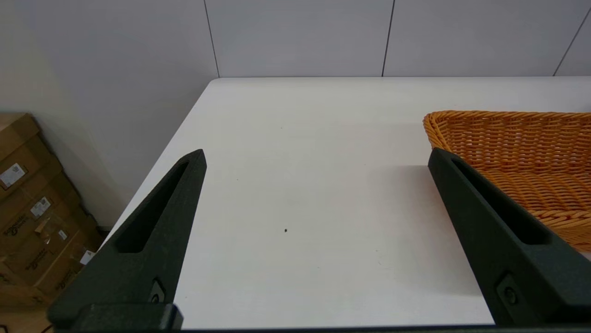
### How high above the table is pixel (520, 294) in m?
0.221

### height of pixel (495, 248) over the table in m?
0.222

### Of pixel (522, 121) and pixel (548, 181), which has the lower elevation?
pixel (548, 181)

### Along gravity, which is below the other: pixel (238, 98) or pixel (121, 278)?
pixel (238, 98)

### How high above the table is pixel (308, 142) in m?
0.000

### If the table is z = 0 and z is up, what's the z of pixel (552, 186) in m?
0.016

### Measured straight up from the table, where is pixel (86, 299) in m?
0.230

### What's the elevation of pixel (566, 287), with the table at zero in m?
0.232

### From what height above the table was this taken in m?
0.291

